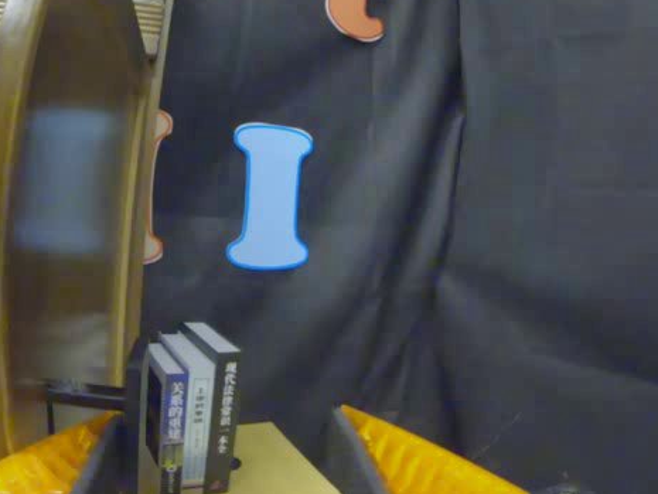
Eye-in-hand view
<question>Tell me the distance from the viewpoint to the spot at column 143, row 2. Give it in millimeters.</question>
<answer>The spot at column 143, row 2 lies at roughly 317 millimeters from the camera.</answer>
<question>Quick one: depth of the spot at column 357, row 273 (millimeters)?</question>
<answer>The camera sees the spot at column 357, row 273 at a depth of 934 millimeters.</answer>
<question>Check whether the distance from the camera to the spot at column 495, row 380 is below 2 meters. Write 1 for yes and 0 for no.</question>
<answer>1</answer>
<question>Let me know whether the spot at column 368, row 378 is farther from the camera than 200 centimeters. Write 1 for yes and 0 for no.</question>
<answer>0</answer>
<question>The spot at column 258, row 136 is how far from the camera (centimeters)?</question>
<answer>The camera sees the spot at column 258, row 136 at a depth of 81.8 centimeters.</answer>
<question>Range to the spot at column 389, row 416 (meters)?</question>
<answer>Looking through the camera, the spot at column 389, row 416 is about 1.062 meters away.</answer>
